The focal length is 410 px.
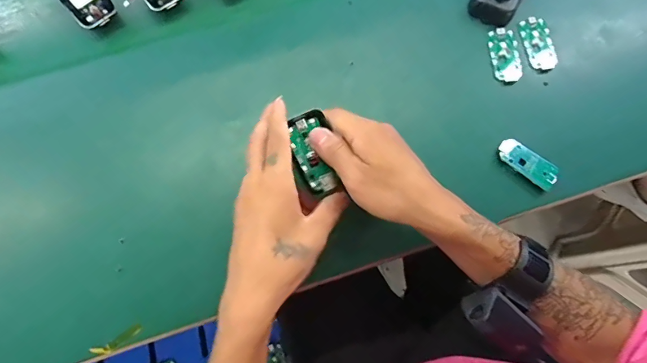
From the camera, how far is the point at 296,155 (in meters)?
0.35

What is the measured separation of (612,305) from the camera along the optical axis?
1.107 feet

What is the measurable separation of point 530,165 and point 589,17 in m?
0.21

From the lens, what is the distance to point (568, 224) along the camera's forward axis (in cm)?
112.0

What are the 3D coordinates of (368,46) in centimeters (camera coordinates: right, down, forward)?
(5.1, -15.3, 46.3)

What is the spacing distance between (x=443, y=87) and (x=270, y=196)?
0.852ft

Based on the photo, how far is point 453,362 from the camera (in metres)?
0.50

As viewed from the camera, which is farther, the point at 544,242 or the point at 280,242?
the point at 544,242

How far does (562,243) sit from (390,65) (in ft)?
3.06

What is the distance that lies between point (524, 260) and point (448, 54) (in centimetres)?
23.9

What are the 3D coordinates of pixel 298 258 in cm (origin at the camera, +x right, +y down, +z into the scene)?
(-1.8, 5.6, 29.7)

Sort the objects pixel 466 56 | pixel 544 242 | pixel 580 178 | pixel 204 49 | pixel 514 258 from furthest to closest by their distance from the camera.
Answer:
pixel 544 242 > pixel 580 178 > pixel 204 49 > pixel 466 56 > pixel 514 258

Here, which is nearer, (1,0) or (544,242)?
(1,0)

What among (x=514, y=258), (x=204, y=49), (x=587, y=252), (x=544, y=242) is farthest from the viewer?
(x=544, y=242)

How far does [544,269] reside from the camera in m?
0.33

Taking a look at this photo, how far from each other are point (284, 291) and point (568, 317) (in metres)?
0.24

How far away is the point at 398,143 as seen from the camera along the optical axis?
1.093ft

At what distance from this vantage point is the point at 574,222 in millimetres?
1109

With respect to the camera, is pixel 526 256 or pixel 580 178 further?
pixel 580 178

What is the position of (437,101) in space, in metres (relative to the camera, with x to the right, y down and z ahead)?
(0.130, -0.091, 0.465)

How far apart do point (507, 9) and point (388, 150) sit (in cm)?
25.6

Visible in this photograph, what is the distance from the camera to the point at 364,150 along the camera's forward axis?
33.2 centimetres

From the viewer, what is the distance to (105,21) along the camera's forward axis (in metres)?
0.45
